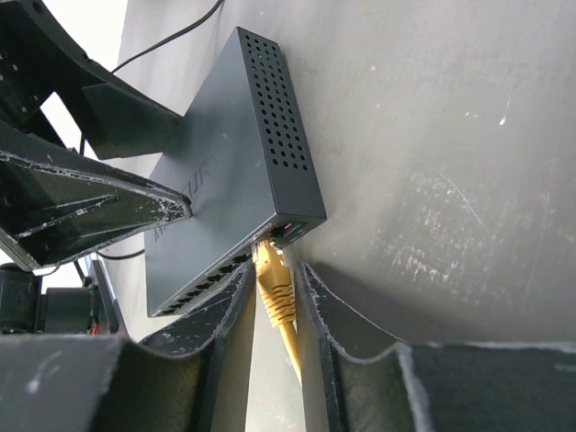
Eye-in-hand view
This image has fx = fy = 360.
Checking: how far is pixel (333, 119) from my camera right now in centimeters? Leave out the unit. 15
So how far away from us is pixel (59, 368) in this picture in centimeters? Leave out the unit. 3
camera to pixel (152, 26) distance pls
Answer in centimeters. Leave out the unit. 42
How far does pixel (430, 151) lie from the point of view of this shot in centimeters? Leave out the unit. 11
